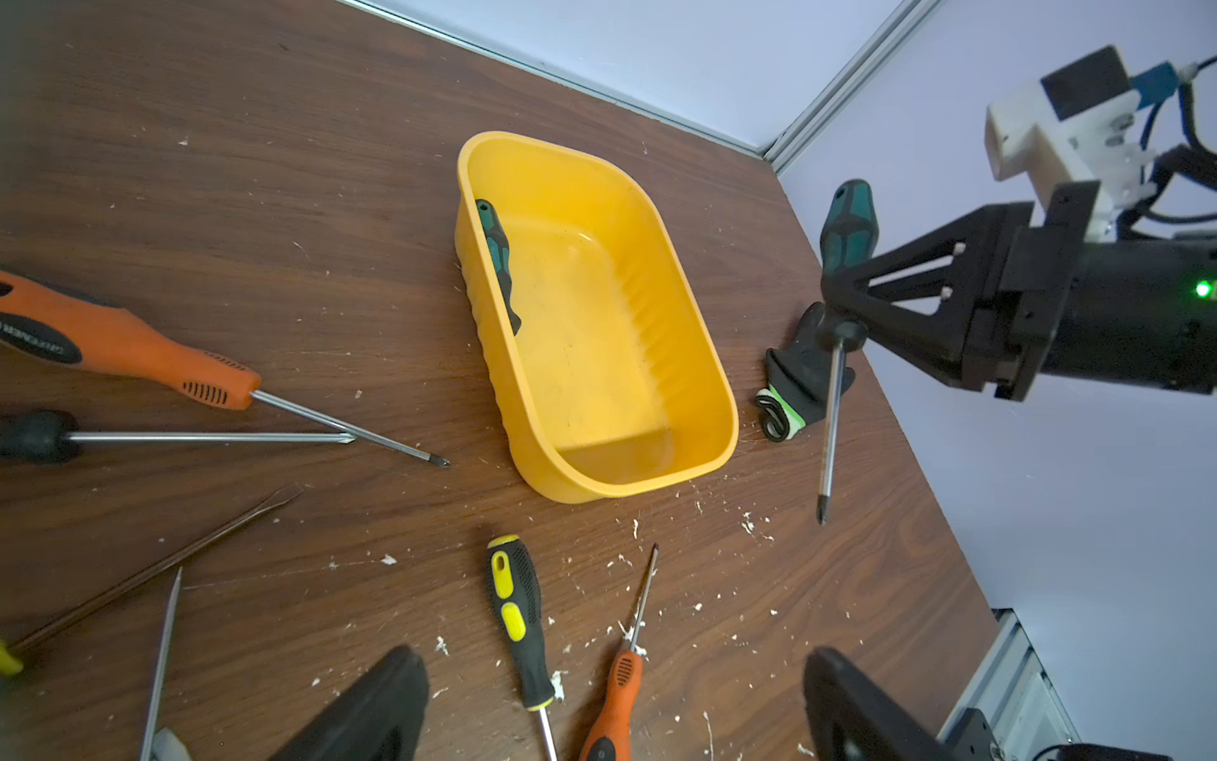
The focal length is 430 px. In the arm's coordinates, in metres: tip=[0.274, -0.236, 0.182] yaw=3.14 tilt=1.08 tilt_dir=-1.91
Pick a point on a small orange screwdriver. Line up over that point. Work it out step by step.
Small orange screwdriver: pixel (615, 692)
Spot straight below the gripper: (442, 664)
Offset right in the picture ~ 0.094 m
Offset up in the picture ~ -0.013 m
Picture right, in the arm's axes = (cos(yaw), sin(yaw)) = (cos(3.14), sin(3.14)) = (-1.000, 0.002)
Picture up, in the arm's axes = (-sin(yaw), cos(yaw)) = (-0.002, -1.000)
Move = offset right * picture right + offset up * picture up = 0.094 * (-1.000, 0.002) + (-0.013) * (-0.002, -1.000) = (-0.094, 0.013) m
New position = tip + move = (0.274, -0.236) + (-0.094, 0.013) = (0.180, -0.223) m
Distance to move = sqrt((-0.094)**2 + 0.013**2) = 0.095 m
Lined up already (within 0.02 m)? 0.095 >= 0.02, so no
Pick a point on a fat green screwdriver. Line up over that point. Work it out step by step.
Fat green screwdriver: pixel (847, 224)
Spot straight below the gripper: (442, 664)
Offset right in the picture ~ 0.159 m
Offset up in the picture ~ 0.218 m
Picture right, in the arm's axes = (cos(yaw), sin(yaw)) = (cos(3.14), sin(3.14)) = (-1.000, 0.002)
Picture up, in the arm's axes = (-sin(yaw), cos(yaw)) = (-0.002, -1.000)
Move = offset right * picture right + offset up * picture up = 0.159 * (-1.000, 0.002) + 0.218 * (-0.002, -1.000) = (-0.159, -0.218) m
New position = tip + move = (0.274, -0.236) + (-0.159, -0.218) = (0.115, -0.454) m
Distance to move = sqrt((-0.159)**2 + (-0.218)**2) = 0.270 m
Lined up already (within 0.02 m)? 0.270 >= 0.02, so no
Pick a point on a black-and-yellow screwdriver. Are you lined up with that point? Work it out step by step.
Black-and-yellow screwdriver: pixel (516, 619)
Spot straight below the gripper: (442, 664)
Offset right in the picture ~ 0.029 m
Offset up in the picture ~ 0.019 m
Picture right, in the arm's axes = (cos(yaw), sin(yaw)) = (cos(3.14), sin(3.14)) = (-1.000, 0.002)
Picture up, in the arm's axes = (-sin(yaw), cos(yaw)) = (-0.002, -1.000)
Move = offset right * picture right + offset up * picture up = 0.029 * (-1.000, 0.002) + 0.019 * (-0.002, -1.000) = (-0.029, -0.019) m
New position = tip + move = (0.274, -0.236) + (-0.029, -0.019) = (0.245, -0.255) m
Distance to move = sqrt((-0.029)**2 + (-0.019)**2) = 0.035 m
Lined up (within 0.02 m)? 0.035 >= 0.02, so no
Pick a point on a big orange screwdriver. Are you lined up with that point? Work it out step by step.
Big orange screwdriver: pixel (124, 343)
Spot straight below the gripper: (442, 664)
Offset right in the picture ~ -0.159 m
Offset up in the picture ~ 0.113 m
Picture right, in the arm's axes = (cos(yaw), sin(yaw)) = (cos(3.14), sin(3.14)) = (-1.000, 0.002)
Picture up, in the arm's axes = (-sin(yaw), cos(yaw)) = (-0.002, -1.000)
Move = offset right * picture right + offset up * picture up = -0.159 * (-1.000, 0.002) + 0.113 * (-0.002, -1.000) = (0.159, -0.113) m
New position = tip + move = (0.274, -0.236) + (0.159, -0.113) = (0.433, -0.349) m
Distance to move = sqrt(0.159**2 + (-0.113)**2) = 0.195 m
Lined up (within 0.02 m)? 0.195 >= 0.02, so no
